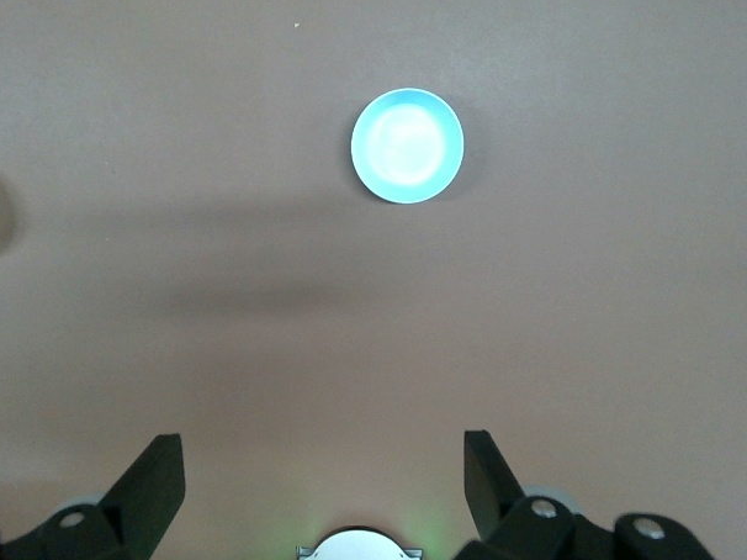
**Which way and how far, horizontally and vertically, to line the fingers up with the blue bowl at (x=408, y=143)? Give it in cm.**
right by 7.5, up by 15.4

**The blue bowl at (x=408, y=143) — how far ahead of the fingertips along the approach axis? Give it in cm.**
40.0

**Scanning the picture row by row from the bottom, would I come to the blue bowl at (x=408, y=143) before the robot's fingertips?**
no

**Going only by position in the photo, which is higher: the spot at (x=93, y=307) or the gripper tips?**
the spot at (x=93, y=307)

